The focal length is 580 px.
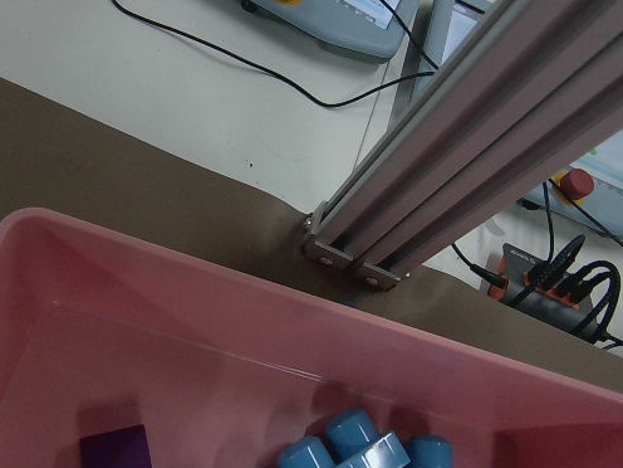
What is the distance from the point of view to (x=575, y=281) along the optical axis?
519mm

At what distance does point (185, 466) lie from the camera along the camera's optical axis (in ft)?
1.002

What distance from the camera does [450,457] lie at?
0.331 meters

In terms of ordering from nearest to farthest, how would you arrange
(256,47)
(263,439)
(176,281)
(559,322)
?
(176,281) < (263,439) < (559,322) < (256,47)

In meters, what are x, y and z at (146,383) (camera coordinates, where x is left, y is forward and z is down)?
(0.090, 0.315, 0.081)

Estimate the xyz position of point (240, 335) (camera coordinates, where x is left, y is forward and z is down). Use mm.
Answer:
(37, 308, 53)

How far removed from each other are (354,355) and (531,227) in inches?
14.21

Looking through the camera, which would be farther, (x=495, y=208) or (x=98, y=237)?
(x=495, y=208)

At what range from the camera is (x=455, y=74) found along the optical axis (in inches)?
8.78

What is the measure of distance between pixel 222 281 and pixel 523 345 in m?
0.247

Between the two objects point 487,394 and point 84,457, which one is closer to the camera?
point 84,457

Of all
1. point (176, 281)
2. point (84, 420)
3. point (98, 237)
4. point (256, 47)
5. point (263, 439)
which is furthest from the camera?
point (256, 47)

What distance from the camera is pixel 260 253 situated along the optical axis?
367 millimetres

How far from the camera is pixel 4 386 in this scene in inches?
11.30

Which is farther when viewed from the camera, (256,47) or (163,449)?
(256,47)

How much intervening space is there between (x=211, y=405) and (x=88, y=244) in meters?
0.124

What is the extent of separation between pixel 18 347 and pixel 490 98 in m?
0.253

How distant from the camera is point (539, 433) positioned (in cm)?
35.3

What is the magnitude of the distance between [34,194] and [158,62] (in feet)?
0.762

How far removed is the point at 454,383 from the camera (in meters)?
0.311

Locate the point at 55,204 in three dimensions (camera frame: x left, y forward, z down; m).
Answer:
(0.150, 0.338, -0.017)

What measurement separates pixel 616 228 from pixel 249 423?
1.465 feet

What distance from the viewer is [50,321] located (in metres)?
0.311
